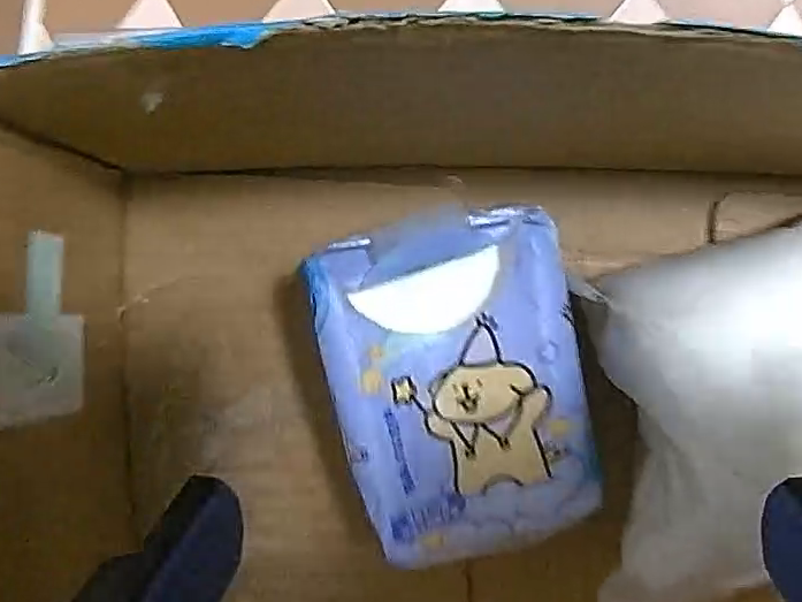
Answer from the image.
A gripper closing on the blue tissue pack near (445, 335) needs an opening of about 74 mm.
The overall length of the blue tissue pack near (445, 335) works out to 104 mm.
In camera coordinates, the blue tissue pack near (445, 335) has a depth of 202 mm.
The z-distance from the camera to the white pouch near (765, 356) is 194 mm.
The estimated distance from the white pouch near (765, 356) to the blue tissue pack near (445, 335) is 95 mm.
